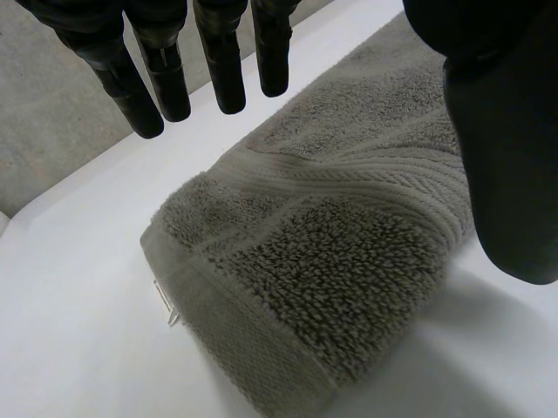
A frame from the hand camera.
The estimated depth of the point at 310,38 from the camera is 58.3 cm.
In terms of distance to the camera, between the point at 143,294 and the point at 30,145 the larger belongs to the point at 30,145.
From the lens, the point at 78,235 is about 41.5 cm away.
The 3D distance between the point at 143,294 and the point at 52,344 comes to 8.7 cm.
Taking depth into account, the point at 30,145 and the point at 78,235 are 27.9 cm apart.
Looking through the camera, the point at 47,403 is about 24.0 cm away.
